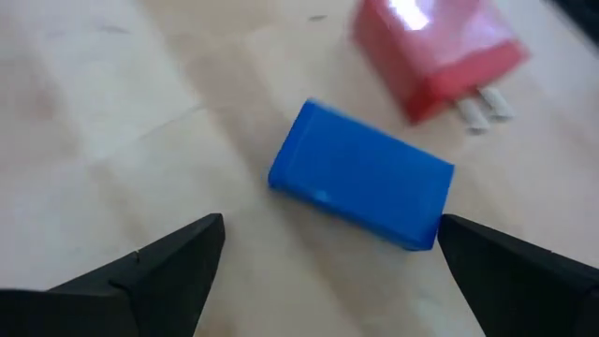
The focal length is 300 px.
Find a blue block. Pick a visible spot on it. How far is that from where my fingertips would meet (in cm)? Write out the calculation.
Where the fingertips would meet: pixel (330, 224), depth ≈ 11.0 cm
Blue block: pixel (346, 168), depth ≈ 9.6 cm
Ahead = object depth − fingertip depth = 9.6 − 11.0 = -1.4 cm
Right of the fingertips ≈ 0.4 cm
Down from the fingertips ≈ -2.0 cm
Straight-line distance = √(ahead² + right² + down²) = √((-1.4)² + 0.4² + (-2.0)²) = 2.5 cm
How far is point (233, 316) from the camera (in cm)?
9.6
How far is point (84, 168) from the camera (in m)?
0.10
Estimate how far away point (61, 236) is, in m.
0.10
